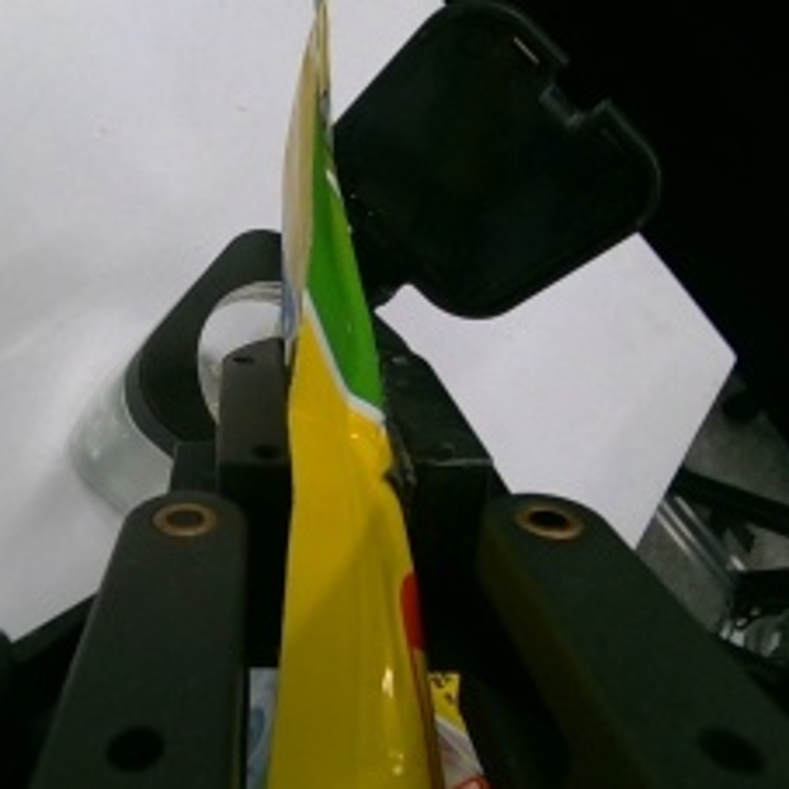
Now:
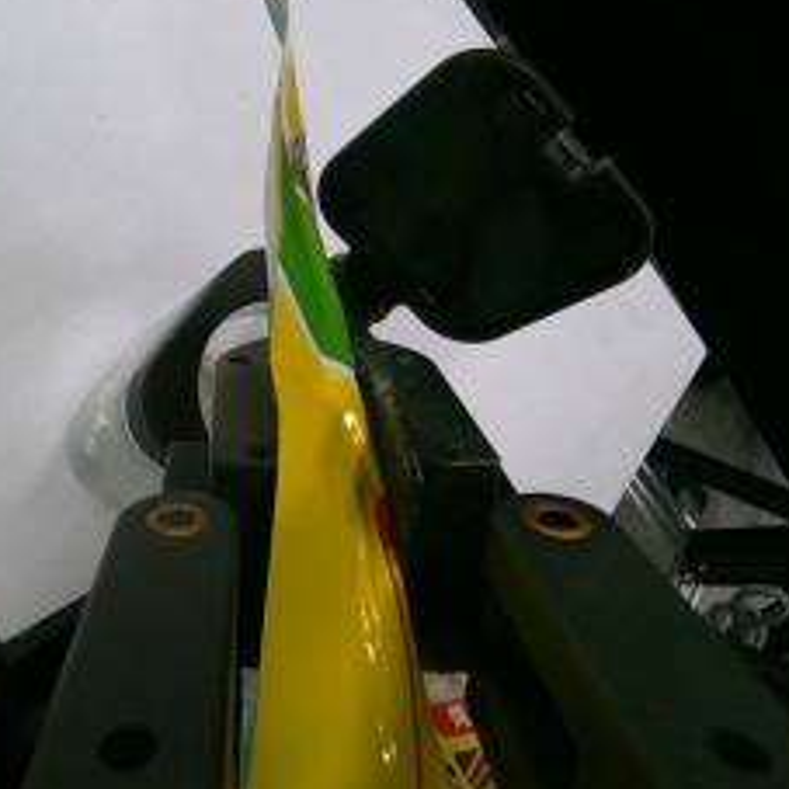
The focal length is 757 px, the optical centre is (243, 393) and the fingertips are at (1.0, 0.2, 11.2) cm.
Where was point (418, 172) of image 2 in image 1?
[414, 136]
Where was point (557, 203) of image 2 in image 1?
[557, 154]
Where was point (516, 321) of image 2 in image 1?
[524, 292]
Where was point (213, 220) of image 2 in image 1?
[214, 227]
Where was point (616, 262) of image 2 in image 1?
[624, 213]
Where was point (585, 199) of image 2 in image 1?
[586, 147]
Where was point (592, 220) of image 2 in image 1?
[595, 170]
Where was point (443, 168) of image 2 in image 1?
[438, 130]
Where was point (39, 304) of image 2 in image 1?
[41, 309]
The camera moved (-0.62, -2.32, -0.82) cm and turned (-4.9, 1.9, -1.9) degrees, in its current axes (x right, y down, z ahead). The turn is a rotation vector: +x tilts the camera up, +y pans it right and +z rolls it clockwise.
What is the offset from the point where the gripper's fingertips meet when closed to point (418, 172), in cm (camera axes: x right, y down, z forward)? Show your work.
Same point in image 1: (414, 136)
Lens distortion: small
Corrected for the turn = (414, 136) rotated by (4.9, -1.9, 1.9) degrees = (403, 69)
Parallax in y = 69 − 172 = -103 px
Pixels from centre = 69 − 393 = -324 px
Depth = (focal length × move down − pixels from centre × move ahead) ÷ parallax = (757 × (-2.32) − (-324) × (-0.82)) ÷ (-103) = (-1756.24 − 265.68) ÷ (-103) = -2021.92 ÷ (-103) = 19.6 cm
Right of the camera = (x − centre x) × depth ÷ focal length = (418 − 243) × 19.6 ÷ 757 = 4.5 cm
Down from the camera = (y − centre y) × depth ÷ focal length = (172 − 393) × 19.6 ÷ 757 = -5.7 cm
From the fingertips = (right, down, depth) − fingertips = (4.5, -5.7, 19.6) − (1.0, 0.2, 11.2) = (3.5, -5.9, 8.4) cm
Would closing now pinch that exact spot? no
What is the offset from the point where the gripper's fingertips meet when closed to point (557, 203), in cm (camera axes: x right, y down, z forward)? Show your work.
Same point in image 1: (557, 154)
Lens distortion: small
Corrected for the turn = (557, 154) rotated by (4.9, -1.9, 1.9) degrees = (546, 95)
Parallax in y = 95 − 203 = -108 px
Pixels from centre = 95 − 393 = -298 px
Depth = (focal length × move down − pixels from centre × move ahead) ÷ parallax = (757 × (-2.32) − (-298) × (-0.82)) ÷ (-108) = (-1756.24 − 244.36) ÷ (-108) = -2000.6 ÷ (-108) = 18.5 cm
Right of the camera = (x − centre x) × depth ÷ focal length = (557 − 243) × 18.5 ÷ 757 = 7.7 cm
Down from the camera = (y − centre y) × depth ÷ focal length = (203 − 393) × 18.5 ÷ 757 = -4.6 cm
From the fingertips = (right, down, depth) − fingertips = (7.7, -4.6, 18.5) − (1.0, 0.2, 11.2) = (6.7, -4.8, 7.3) cm
Would closing now pinch that exact spot? no
